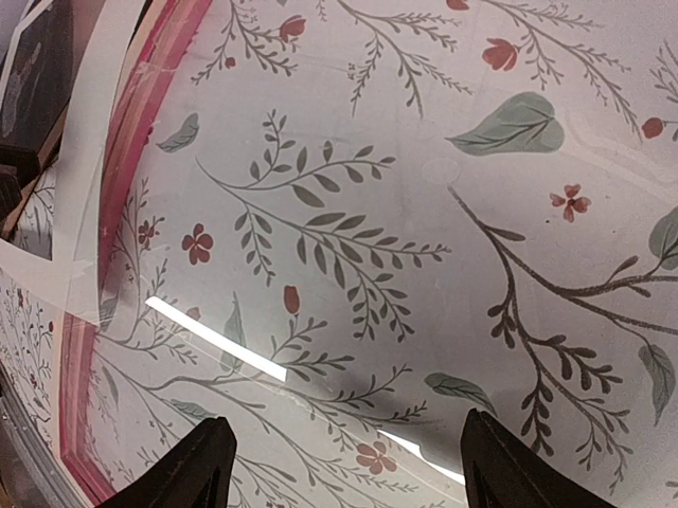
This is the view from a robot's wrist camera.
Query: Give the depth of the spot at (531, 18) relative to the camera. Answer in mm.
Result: 87 mm
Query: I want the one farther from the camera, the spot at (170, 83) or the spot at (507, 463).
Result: the spot at (170, 83)
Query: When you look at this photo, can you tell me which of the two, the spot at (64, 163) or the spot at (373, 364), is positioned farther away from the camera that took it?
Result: the spot at (64, 163)
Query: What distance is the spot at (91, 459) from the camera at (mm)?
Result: 191 mm
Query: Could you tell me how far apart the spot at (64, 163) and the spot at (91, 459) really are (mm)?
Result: 208 mm
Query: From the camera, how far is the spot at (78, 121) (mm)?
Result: 144 mm
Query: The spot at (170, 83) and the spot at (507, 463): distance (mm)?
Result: 191 mm
